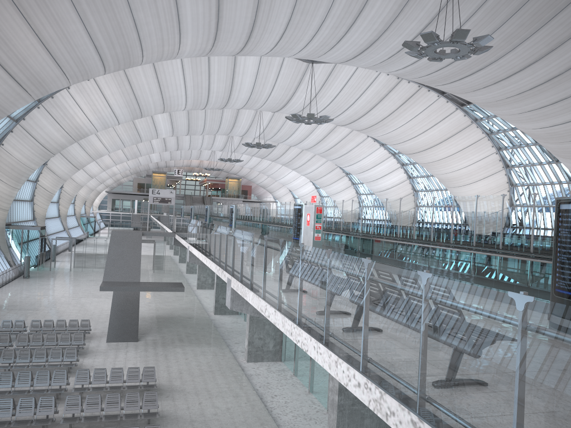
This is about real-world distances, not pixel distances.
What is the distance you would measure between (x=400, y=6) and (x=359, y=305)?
25.4m

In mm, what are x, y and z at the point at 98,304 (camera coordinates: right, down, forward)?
(-12043, 5833, 31833)

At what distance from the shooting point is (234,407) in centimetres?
1623

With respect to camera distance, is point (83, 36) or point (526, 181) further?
point (526, 181)

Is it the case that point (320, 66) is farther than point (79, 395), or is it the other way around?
point (320, 66)

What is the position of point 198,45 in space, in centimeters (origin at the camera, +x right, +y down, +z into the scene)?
(-498, -960, 2823)

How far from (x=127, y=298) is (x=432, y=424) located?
84.4 ft

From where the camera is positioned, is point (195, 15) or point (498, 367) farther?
point (195, 15)

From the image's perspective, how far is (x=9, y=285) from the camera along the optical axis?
122 feet

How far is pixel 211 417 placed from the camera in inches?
606

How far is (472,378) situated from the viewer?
307cm

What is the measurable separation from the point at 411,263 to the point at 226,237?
4783 millimetres

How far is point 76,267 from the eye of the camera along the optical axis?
46.9 m

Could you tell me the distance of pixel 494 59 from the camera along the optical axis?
30.4m

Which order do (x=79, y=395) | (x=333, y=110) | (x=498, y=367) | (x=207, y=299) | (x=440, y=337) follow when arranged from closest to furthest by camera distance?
1. (x=498, y=367)
2. (x=440, y=337)
3. (x=79, y=395)
4. (x=207, y=299)
5. (x=333, y=110)

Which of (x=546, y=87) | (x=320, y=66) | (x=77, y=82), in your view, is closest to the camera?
(x=77, y=82)

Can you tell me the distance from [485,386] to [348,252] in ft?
44.8

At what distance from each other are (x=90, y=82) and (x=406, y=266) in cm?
3283

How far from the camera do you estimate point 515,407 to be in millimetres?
2719

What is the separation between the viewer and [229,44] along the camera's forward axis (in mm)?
28756

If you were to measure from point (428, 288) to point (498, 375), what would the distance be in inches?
33.6

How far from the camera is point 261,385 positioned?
18.8 meters

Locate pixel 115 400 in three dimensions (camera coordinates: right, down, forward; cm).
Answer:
(-499, 546, 1449)
